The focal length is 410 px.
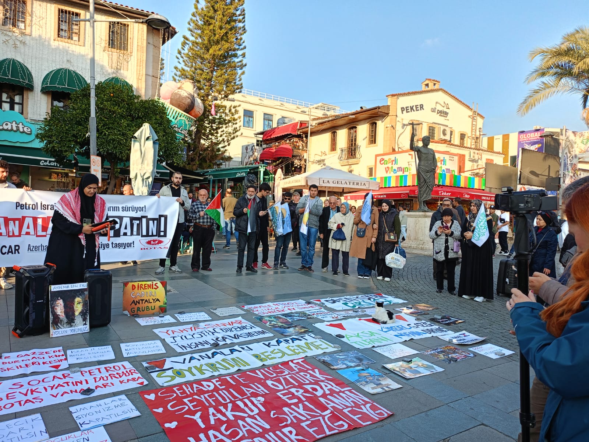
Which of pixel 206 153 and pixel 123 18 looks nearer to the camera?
pixel 123 18

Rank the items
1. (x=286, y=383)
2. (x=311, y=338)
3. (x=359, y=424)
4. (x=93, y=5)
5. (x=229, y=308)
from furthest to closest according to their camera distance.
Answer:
(x=93, y=5) → (x=229, y=308) → (x=311, y=338) → (x=286, y=383) → (x=359, y=424)

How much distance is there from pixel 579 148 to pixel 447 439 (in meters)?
32.1

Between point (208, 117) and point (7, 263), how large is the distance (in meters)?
19.6

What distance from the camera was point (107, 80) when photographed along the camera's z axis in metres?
19.0

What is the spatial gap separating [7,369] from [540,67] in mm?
20230

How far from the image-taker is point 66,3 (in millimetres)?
20391

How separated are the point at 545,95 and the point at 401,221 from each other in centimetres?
1150

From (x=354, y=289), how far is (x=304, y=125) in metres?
25.1

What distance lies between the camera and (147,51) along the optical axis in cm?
2244

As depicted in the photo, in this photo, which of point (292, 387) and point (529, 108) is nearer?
point (292, 387)

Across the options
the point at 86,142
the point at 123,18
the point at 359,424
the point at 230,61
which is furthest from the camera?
the point at 230,61

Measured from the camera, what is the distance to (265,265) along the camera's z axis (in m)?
10.3

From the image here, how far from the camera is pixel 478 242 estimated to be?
7.25 metres

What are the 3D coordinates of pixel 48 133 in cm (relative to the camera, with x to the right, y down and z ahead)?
(-959, -342, 1602)

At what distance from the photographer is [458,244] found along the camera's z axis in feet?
25.3

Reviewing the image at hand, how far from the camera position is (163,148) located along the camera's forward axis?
57.3 ft

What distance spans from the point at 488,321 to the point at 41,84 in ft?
71.9

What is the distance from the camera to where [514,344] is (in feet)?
16.5

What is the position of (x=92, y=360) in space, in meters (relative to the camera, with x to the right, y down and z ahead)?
(-1.94, 1.34, 3.96)

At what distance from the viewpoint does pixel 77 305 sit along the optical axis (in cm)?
469

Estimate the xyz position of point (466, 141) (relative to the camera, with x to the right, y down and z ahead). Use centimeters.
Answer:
(1228, -565, 2930)
